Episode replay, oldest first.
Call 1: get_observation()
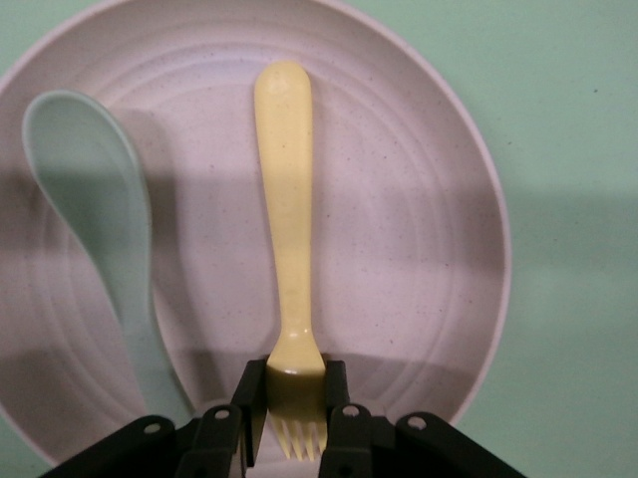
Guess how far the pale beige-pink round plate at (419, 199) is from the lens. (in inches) The pale beige-pink round plate at (419, 199) sits 6.2 inches from the camera.
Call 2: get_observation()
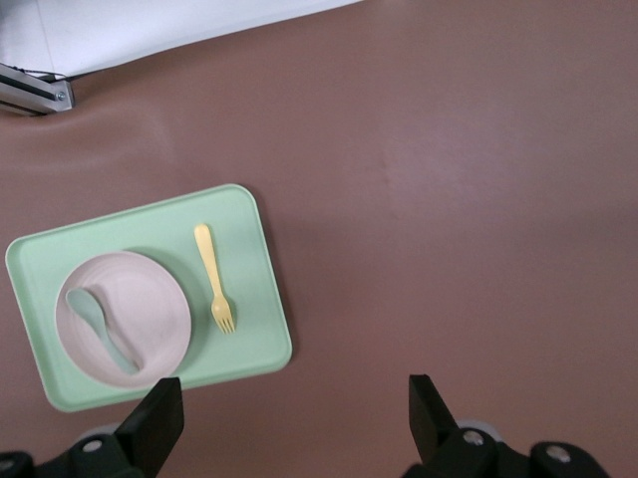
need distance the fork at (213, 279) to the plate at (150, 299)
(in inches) The vector from the fork at (213, 279) to the plate at (150, 299) has a length of 3.9 inches.
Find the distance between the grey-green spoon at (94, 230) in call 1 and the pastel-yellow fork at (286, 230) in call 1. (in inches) The grey-green spoon at (94, 230) in call 1 and the pastel-yellow fork at (286, 230) in call 1 are 2.9 inches apart.
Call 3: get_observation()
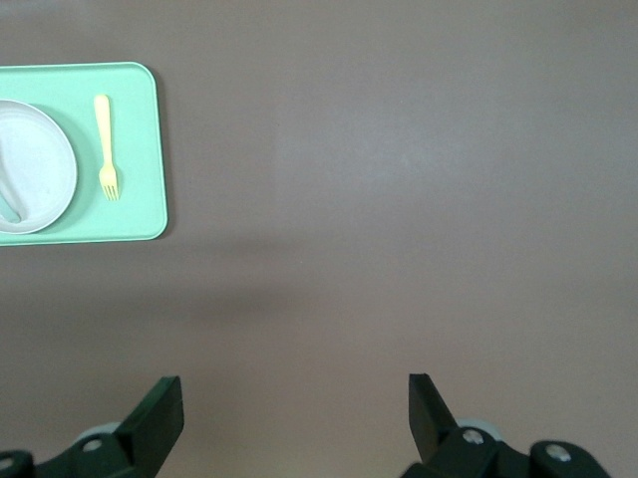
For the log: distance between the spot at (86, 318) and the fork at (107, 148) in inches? From the spot at (86, 318) to the fork at (107, 148) it is 10.9 inches.
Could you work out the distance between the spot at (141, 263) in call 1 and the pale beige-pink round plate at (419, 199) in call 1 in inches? Straight-line distance, the spot at (141, 263) in call 1 to the pale beige-pink round plate at (419, 199) in call 1: 4.4 inches.
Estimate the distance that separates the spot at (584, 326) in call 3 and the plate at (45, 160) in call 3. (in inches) The spot at (584, 326) in call 3 and the plate at (45, 160) in call 3 are 35.3 inches apart.
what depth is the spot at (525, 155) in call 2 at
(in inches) The spot at (525, 155) in call 2 is at a depth of 19.5 inches.
